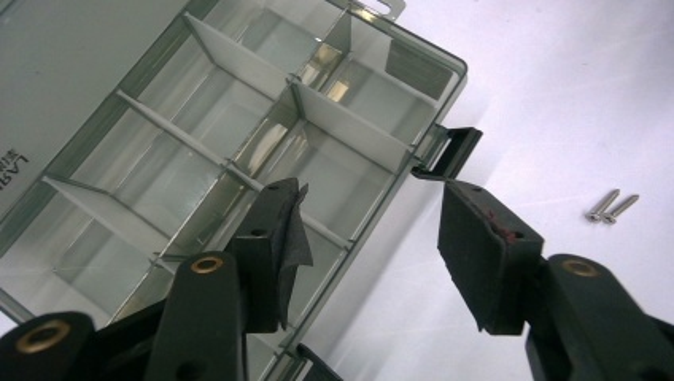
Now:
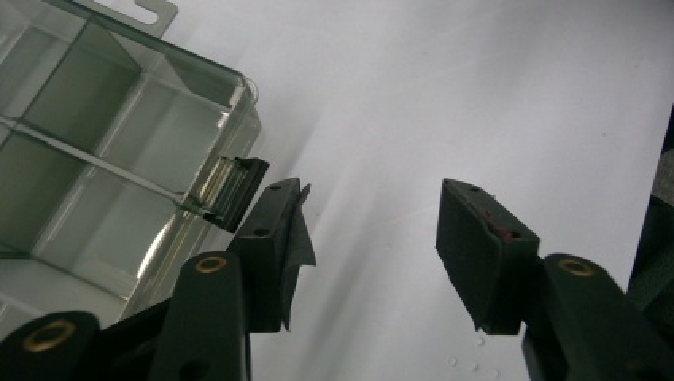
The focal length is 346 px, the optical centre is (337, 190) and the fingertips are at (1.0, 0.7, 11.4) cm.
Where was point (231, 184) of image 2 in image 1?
[438, 147]
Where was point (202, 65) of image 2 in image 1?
[428, 51]
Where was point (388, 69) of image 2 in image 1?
[551, 73]
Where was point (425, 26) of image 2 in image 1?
[588, 39]
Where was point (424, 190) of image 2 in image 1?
[571, 181]
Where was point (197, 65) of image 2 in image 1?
[423, 51]
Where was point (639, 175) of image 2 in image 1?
out of view
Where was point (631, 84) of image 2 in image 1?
out of view
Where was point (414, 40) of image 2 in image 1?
[576, 51]
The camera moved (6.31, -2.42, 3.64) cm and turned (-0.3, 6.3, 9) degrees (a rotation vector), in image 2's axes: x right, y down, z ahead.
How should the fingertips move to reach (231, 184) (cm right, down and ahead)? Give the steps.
Match in image 1: (438, 147)
Lens distortion: small
With the camera's turn undone = (438, 147) rotated by (0.3, -6.3, -9) degrees = (390, 134)
Parallax in x = 390 - 231 = 159 px
Pixels from centre = 390 - 337 = 53 px
Depth = (focal length * move right - pixels from centre * move ahead) / parallax = (346 * 6.31 - 53 * 3.64) / 159 = (2183.26 - 192.92) / 159 = 1990.34 / 159 = 12.5 cm
Right of the camera = (x - centre x) * depth / focal length = (231 - 337) * 12.5 / 346 = -3.8 cm
Down from the camera = (y - centre y) * depth / focal length = (184 - 190) * 12.5 / 346 = -0.2 cm
Offset = (right, down, depth) - fingertips = (-3.8, -0.2, 12.5) - (1.0, 0.7, 11.4) = (-4.8, -0.9, 1.1) cm
Would the fingertips close on that exact spot? maybe
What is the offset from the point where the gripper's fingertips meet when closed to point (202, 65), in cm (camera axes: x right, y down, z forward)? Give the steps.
Match in image 1: (428, 51)
Lens distortion: small
With the camera's turn undone = (428, 51) rotated by (0.3, -6.3, -9) degrees = (366, 42)
Parallax in x = 366 - 202 = 164 px
Pixels from centre = 366 - 337 = 29 px
Depth = (focal length * move right - pixels from centre * move ahead) / parallax = (346 * 6.31 - 29 * 3.64) / 164 = (2183.26 - 105.56) / 164 = 2077.7 / 164 = 12.7 cm
Right of the camera = (x - centre x) * depth / focal length = (202 - 337) * 12.7 / 346 = -5.0 cm
Down from the camera = (y - centre y) * depth / focal length = (65 - 190) * 12.7 / 346 = -4.6 cm
Offset = (right, down, depth) - fingertips = (-5.0, -4.6, 12.7) - (1.0, 0.7, 11.4) = (-6.0, -5.3, 1.3) cm
Would the fingertips close on that exact spot? no
